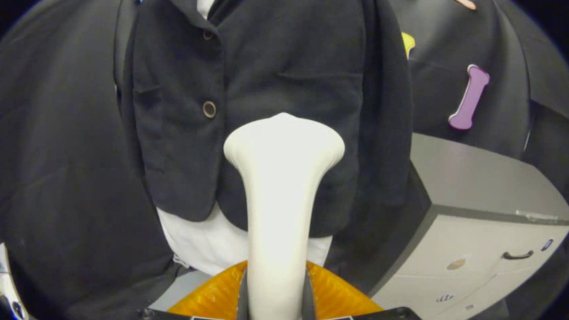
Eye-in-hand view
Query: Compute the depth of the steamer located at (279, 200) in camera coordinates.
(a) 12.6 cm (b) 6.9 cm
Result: a
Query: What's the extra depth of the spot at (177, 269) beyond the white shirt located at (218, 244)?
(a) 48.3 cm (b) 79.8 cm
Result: b
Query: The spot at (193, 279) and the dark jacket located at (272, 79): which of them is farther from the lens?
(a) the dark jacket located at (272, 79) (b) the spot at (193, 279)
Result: b
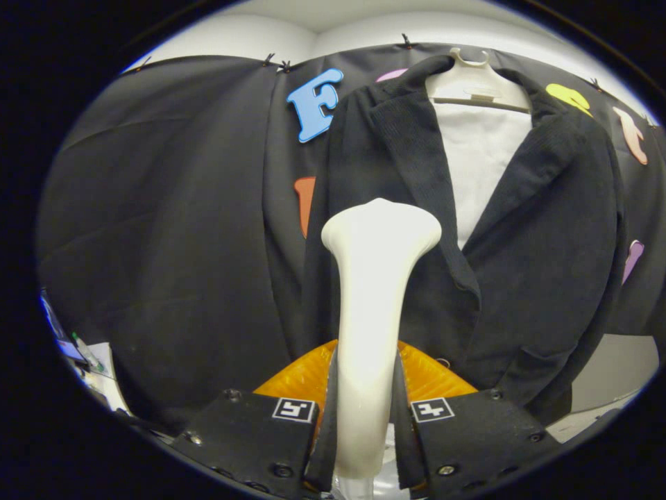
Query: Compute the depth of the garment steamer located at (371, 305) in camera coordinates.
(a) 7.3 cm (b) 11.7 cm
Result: b
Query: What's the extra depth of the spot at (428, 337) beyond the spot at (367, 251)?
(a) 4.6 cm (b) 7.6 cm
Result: b
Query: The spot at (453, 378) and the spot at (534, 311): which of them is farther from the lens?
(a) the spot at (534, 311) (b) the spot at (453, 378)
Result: a
